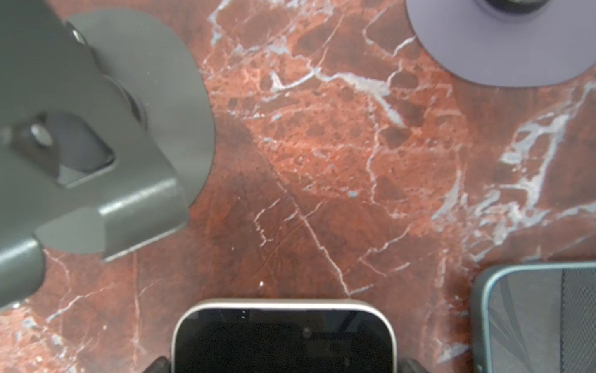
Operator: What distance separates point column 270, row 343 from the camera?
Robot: Maybe 85 millimeters.
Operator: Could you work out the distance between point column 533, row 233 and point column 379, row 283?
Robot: Around 59 millimeters.
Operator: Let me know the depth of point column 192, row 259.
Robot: 97 millimeters.
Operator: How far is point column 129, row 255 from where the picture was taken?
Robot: Maybe 96 millimeters.
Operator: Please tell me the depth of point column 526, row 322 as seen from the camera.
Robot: Maybe 93 millimeters.
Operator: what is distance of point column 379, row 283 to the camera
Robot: It's about 100 millimeters away.
